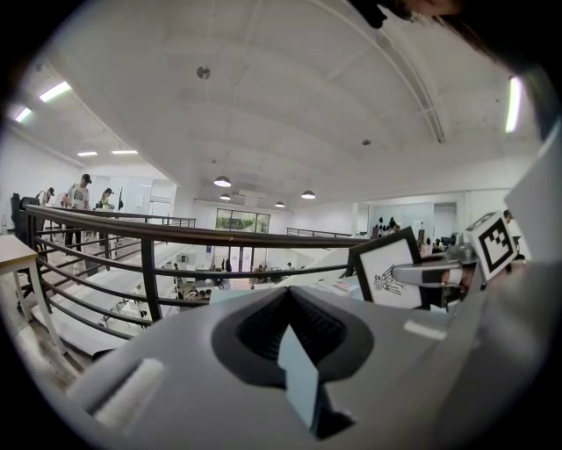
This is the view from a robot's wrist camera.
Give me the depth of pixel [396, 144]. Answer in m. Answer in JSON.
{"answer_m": 2.68}
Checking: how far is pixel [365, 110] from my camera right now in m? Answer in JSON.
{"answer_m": 2.01}
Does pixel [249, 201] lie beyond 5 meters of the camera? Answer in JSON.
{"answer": true}
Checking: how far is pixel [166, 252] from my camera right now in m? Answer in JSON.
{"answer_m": 2.90}
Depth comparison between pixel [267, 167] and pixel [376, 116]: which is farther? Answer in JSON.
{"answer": "pixel [267, 167]"}
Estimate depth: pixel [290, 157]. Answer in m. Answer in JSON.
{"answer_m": 4.20}
